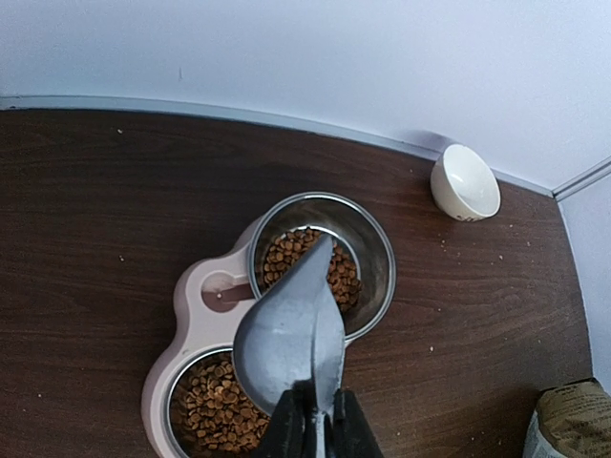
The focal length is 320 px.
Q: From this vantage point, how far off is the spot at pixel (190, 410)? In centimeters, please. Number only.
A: 23.9
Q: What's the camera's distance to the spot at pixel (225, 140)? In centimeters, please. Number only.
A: 36.7
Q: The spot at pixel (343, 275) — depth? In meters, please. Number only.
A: 0.318
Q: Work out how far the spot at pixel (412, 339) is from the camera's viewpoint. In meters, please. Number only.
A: 0.362
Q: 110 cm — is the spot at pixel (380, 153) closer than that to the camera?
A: yes
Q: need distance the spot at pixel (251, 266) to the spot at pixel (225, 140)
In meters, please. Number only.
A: 0.184
